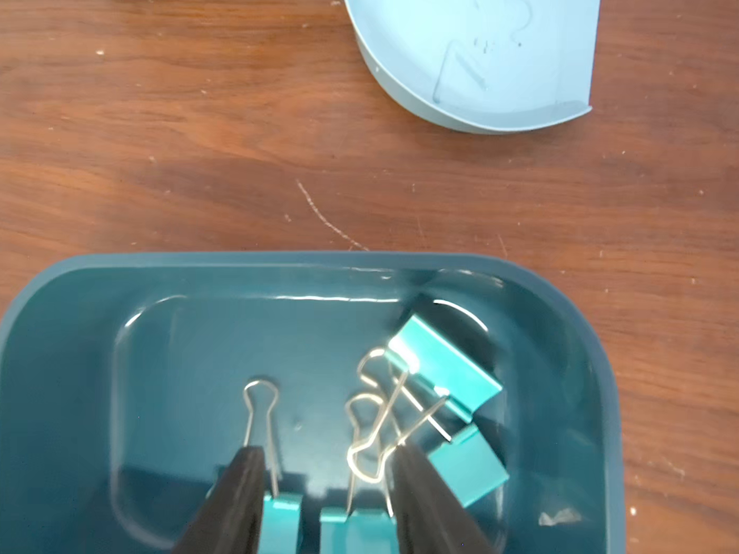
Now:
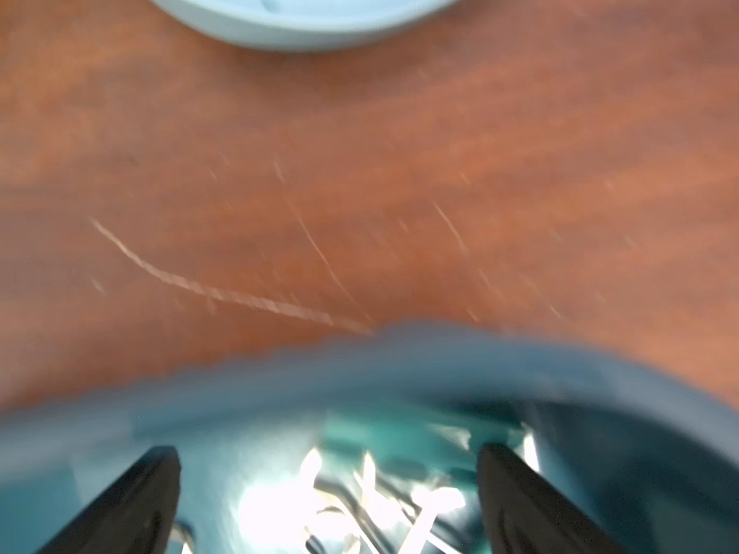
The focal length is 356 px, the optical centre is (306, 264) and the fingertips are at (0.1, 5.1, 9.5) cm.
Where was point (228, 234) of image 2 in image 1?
[374, 211]
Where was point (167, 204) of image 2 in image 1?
[344, 184]
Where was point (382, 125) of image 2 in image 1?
[479, 180]
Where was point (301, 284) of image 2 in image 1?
[405, 250]
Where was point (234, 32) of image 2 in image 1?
[413, 106]
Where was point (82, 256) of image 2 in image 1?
[284, 198]
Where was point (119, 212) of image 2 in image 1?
[314, 180]
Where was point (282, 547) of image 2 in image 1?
[332, 406]
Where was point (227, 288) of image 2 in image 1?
[362, 243]
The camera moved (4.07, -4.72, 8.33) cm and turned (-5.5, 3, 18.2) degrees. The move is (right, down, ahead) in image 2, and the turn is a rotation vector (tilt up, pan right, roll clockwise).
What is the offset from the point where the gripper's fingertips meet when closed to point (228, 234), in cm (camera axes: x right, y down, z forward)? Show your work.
Match in image 1: (374, 211)
Lens distortion: small
Corrected for the turn = (374, 211) rotated by (5.5, -3, -18.2) degrees = (331, 160)
Disparity in x = 331 − 228 = 103 px
Pixels from centre = 331 − 306 = 25 px
Depth = (focal length × move right − pixels from centre × move ahead) ÷ disparity = (356 × 4.07 − 25 × 8.33) ÷ 103 = (1448.92 − 208.25) ÷ 103 = 1240.67 ÷ 103 = 12.0 cm
Right of the camera = (x − centre x) × depth ÷ focal length = (228 − 306) × 12.0 ÷ 356 = -2.6 cm
Down from the camera = (y − centre y) × depth ÷ focal length = (234 − 264) × 12.0 ÷ 356 = -1.0 cm
Offset = (right, down, depth) − fingertips = (-2.6, -1.0, 12.0) − (0.1, 5.1, 9.5) = (-2.7, -6.1, 2.5) cm
Would the fingertips close on that exact spot? no
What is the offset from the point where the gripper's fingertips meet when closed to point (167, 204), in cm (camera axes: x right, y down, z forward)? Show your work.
Match in image 1: (344, 184)
Lens distortion: small
Corrected for the turn = (344, 184) rotated by (5.5, -3, -18.2) degrees = (293, 143)
Disparity in x = 293 − 167 = 126 px
Pixels from centre = 293 − 306 = -13 px
Depth = (focal length × move right − pixels from centre × move ahead) ÷ disparity = (356 × 4.07 − (-13) × 8.33) ÷ 126 = (1448.92 − (-108.29)) ÷ 126 = 1557.21 ÷ 126 = 12.4 cm
Right of the camera = (x − centre x) × depth ÷ focal length = (167 − 306) × 12.4 ÷ 356 = -4.8 cm
Down from the camera = (y − centre y) × depth ÷ focal length = (204 − 264) × 12.4 ÷ 356 = -2.1 cm
Offset = (right, down, depth) − fingertips = (-4.8, -2.1, 12.4) − (0.1, 5.1, 9.5) = (-4.9, -7.2, 2.9) cm
Would the fingertips close on that exact spot? no
